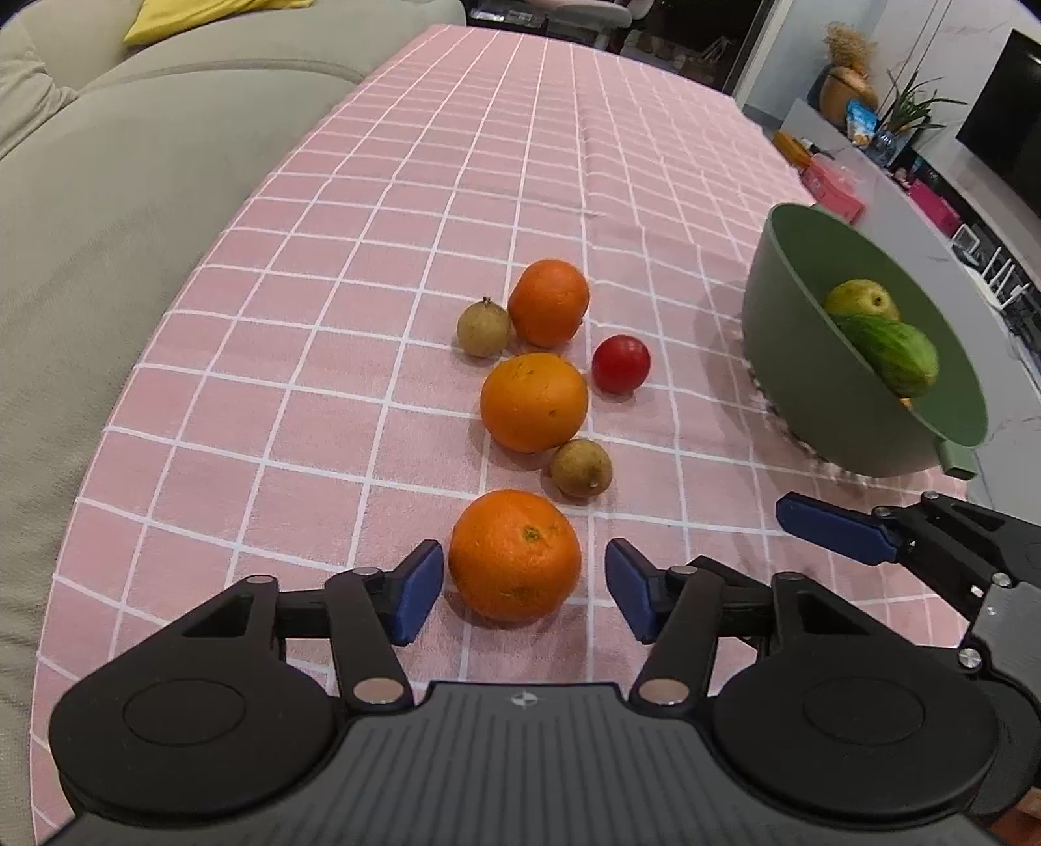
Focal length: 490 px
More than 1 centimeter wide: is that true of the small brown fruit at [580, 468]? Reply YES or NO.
YES
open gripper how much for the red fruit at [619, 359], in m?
About 0.028 meters
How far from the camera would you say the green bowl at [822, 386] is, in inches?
About 8.2 inches
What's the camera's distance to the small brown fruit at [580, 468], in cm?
About 19.0 centimeters
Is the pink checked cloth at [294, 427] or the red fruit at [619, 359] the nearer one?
The pink checked cloth
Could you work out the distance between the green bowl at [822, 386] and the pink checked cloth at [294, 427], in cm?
About 24.9 centimeters
